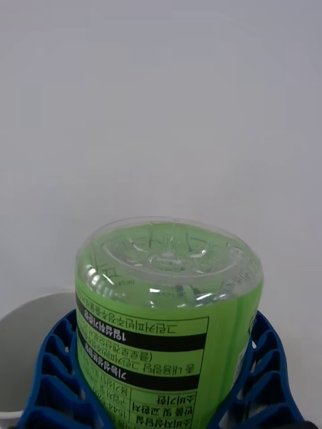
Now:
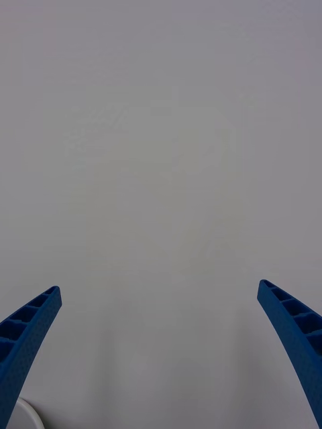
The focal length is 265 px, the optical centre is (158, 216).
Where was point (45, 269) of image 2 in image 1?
[89, 210]
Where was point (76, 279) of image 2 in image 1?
[110, 215]
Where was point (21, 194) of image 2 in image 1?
[65, 163]
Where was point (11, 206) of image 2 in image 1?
[61, 172]
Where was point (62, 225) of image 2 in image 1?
[96, 180]
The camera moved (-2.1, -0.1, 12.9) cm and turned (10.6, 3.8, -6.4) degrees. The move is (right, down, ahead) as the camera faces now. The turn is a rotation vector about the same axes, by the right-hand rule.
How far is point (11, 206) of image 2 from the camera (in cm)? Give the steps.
In image 1: (61, 172)
Lens distortion: small
Corrected for the turn = (61, 172) rotated by (-10.6, -3.8, 6.4) degrees = (45, 209)
Shift in x = 45 − 11 = 34 px
Pixels from centre = 45 − 158 = -113 px
Depth = (focal length × move right − pixels from centre × move ahead) / shift = (265 × (-2.1) − (-113) × 12.9) / 34 = (-556.5 − (-1457.7)) / 34 = 901.2 / 34 = 26.5 cm
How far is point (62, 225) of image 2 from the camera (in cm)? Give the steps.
In image 1: (96, 180)
Lens distortion: small
Corrected for the turn = (96, 180) rotated by (-10.6, -3.8, 6.4) degrees = (80, 221)
Shift in x = 80 − 62 = 18 px
Pixels from centre = 80 − 158 = -78 px
Depth = (focal length × move right − pixels from centre × move ahead) / shift = (265 × (-2.1) − (-78) × 12.9) / 18 = (-556.5 − (-1006.2)) / 18 = 449.7 / 18 = 25.0 cm
